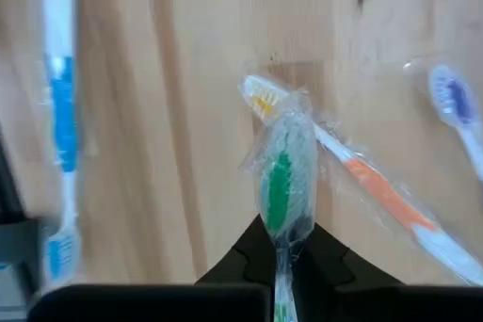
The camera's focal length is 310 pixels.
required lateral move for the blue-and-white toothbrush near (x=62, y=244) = Left.
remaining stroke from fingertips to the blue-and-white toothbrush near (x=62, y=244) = 4.9 centimeters.
